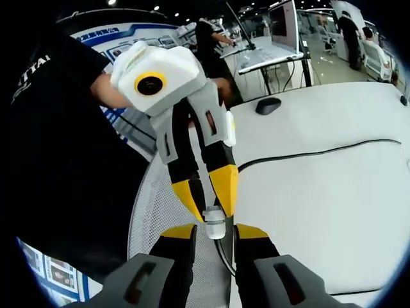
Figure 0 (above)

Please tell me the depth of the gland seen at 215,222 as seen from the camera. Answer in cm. Roughly 11.4 centimeters.
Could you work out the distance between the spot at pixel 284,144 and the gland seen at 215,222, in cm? The distance is about 28.3 centimeters.
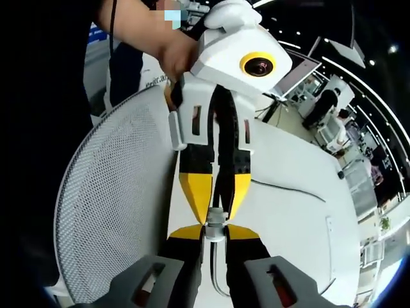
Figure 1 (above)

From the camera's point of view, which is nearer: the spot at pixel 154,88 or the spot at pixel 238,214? I'd say the spot at pixel 154,88.
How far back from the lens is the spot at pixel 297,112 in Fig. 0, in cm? The spot at pixel 297,112 in Fig. 0 sits about 34.4 centimeters away.
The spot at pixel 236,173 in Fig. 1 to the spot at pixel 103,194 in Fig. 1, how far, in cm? 17.3 centimeters or so.
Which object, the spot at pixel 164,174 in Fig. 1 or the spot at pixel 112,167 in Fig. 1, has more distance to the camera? the spot at pixel 164,174 in Fig. 1
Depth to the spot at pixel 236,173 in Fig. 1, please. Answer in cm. Roughly 11.9 centimeters from the viewpoint.
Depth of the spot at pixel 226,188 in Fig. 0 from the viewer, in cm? About 11.1 centimeters.
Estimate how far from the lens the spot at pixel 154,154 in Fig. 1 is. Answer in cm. Looks like 26.6 centimeters.
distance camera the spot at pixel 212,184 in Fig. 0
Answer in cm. Depth: 11.5 centimeters.
